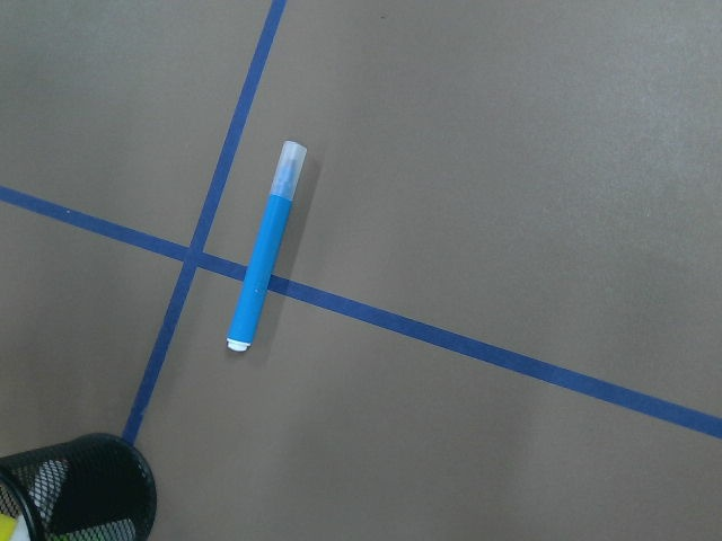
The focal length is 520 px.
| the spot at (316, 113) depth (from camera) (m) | 0.338 |
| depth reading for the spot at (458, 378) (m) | 0.298 |
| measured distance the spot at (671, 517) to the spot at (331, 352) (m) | 0.201 |
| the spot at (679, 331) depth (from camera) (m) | 0.279 |
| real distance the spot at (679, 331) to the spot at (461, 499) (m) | 0.149 |
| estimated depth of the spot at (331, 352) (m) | 0.314 |
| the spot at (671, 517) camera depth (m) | 0.268 |
